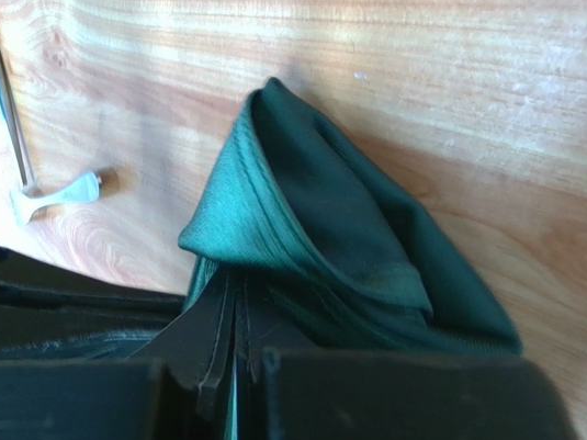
### What is the distance between the camera and the point at (395, 248)?
a. 10.8 centimetres
b. 5.4 centimetres
a.

### What is the distance between the camera and the point at (585, 45)?
a. 4.0 centimetres
b. 8.4 centimetres
c. 0.9 centimetres
d. 1.9 centimetres
b.

### What is the distance between the camera and the point at (505, 114)?
a. 17.4 centimetres
b. 9.5 centimetres
b.

